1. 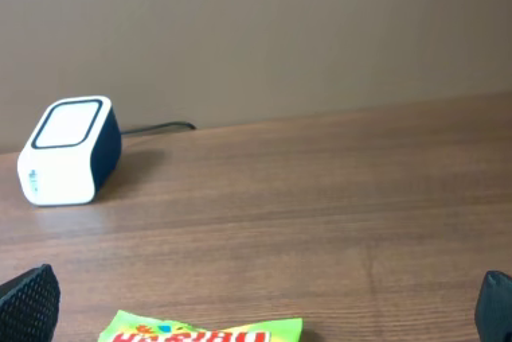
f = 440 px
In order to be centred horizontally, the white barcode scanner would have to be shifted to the right.
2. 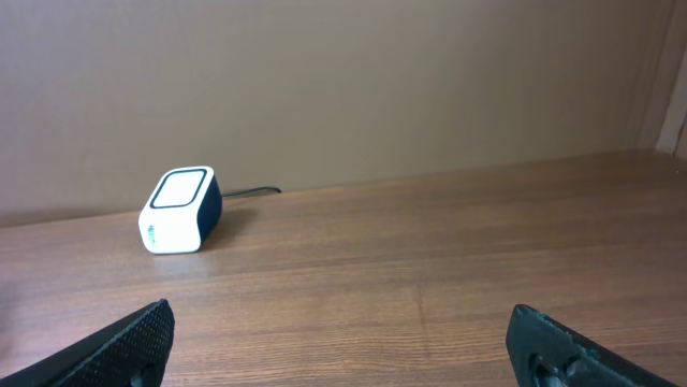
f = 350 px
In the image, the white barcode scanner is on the left.
